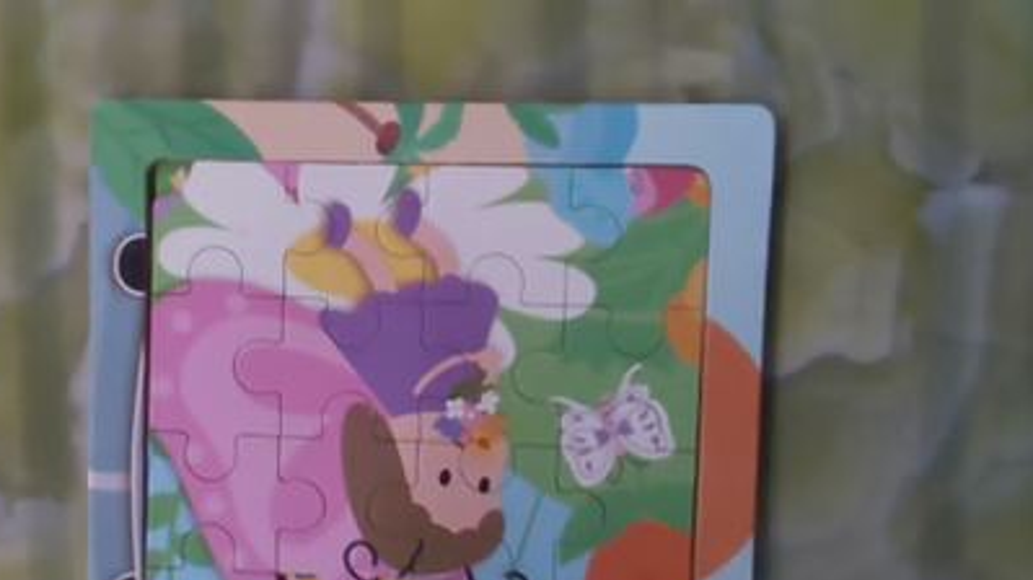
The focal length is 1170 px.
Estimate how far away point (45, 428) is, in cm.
27.1
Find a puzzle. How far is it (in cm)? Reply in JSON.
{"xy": [449, 376], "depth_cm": 25.9}
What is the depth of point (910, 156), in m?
0.26
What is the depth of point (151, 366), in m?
0.26
